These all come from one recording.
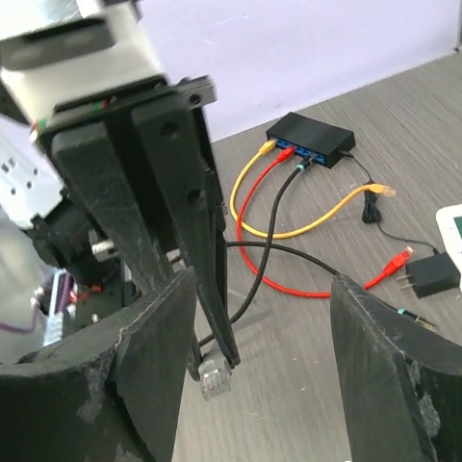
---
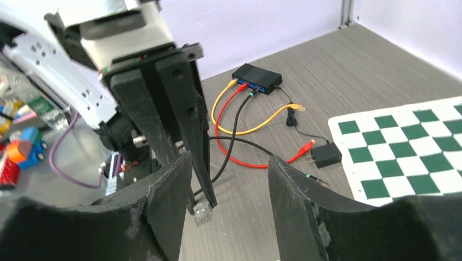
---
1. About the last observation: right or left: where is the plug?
right
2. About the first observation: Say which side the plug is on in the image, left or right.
right
